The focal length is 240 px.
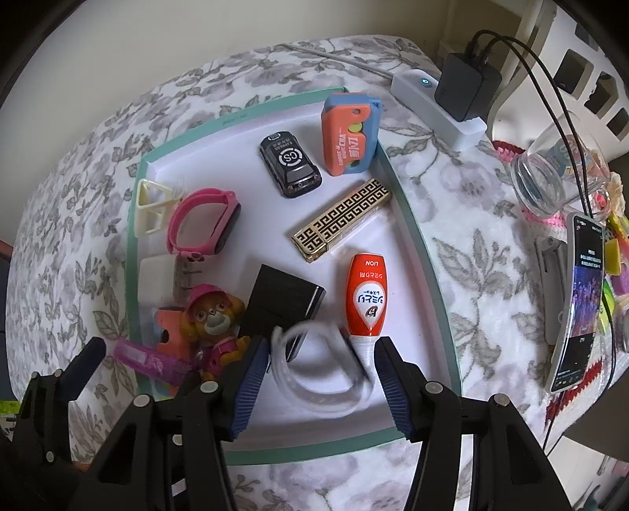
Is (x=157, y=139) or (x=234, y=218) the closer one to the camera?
(x=234, y=218)

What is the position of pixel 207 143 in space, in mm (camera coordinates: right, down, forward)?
(-118, -141, 208)

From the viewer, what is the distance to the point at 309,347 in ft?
0.53

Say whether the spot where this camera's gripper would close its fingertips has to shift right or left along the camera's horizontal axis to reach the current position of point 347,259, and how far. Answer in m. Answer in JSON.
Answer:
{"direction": "right", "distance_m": 0.019}

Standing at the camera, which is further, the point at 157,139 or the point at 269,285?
the point at 157,139

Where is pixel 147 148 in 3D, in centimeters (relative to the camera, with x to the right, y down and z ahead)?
(-23.2, -17.4, 23.2)

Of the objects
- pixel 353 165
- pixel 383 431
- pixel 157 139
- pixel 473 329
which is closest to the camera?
pixel 383 431

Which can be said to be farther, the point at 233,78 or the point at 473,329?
the point at 233,78

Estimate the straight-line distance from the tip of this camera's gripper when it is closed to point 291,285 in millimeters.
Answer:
38

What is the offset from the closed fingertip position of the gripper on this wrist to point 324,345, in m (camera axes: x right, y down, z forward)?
(0.002, 0.011, 0.033)

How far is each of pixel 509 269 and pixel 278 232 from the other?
199mm

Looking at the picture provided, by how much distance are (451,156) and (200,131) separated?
0.831 ft

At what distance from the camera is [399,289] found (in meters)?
0.17

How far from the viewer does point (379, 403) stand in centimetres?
15.0

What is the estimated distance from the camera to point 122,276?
19.3 cm

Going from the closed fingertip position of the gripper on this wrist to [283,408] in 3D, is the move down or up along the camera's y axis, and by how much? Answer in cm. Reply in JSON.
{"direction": "down", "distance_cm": 5.8}

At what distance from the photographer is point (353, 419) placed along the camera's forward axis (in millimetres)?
149

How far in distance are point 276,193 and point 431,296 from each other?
144 mm

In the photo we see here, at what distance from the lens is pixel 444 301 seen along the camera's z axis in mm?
134

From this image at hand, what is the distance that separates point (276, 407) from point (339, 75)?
362 millimetres

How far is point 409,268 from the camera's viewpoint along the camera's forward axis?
0.17 metres

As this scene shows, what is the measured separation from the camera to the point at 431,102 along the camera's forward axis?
0.18m

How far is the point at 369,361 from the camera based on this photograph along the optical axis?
0.14 meters

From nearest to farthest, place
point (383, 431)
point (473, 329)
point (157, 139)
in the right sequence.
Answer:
point (383, 431), point (473, 329), point (157, 139)

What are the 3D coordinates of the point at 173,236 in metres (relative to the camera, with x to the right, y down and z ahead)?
(-0.114, -0.031, 0.163)

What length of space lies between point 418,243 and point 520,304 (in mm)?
119

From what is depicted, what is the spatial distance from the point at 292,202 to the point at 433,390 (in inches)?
6.48
